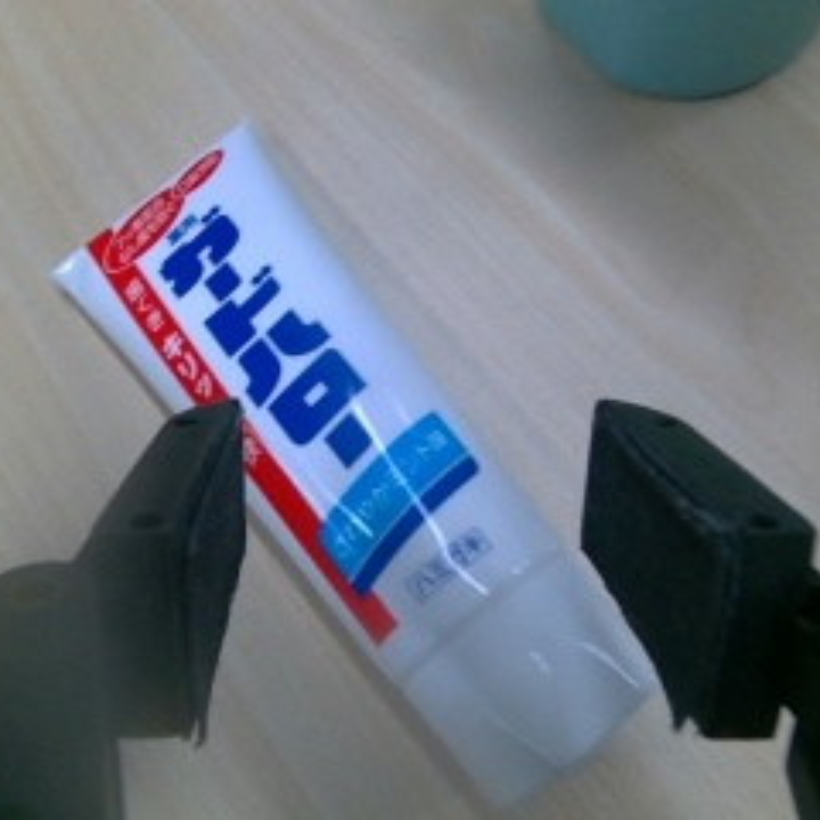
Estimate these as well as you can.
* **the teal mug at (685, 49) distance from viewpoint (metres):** 0.165
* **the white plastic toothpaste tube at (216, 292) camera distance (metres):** 0.156
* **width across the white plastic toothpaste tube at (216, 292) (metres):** 0.040
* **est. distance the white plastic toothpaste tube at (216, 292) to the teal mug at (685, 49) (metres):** 0.117
